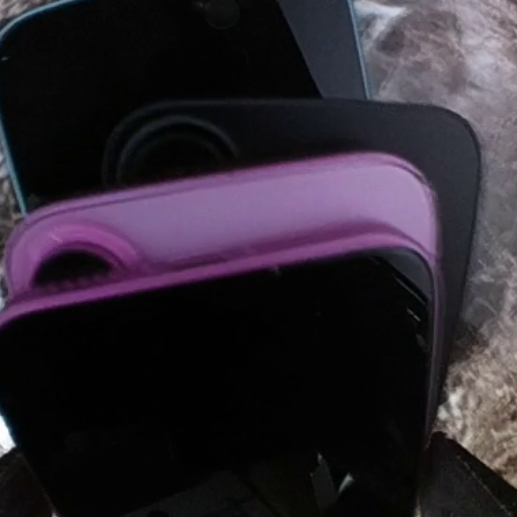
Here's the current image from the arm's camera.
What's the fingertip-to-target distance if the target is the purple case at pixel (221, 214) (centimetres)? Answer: 6.2 centimetres
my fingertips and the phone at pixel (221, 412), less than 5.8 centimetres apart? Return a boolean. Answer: true
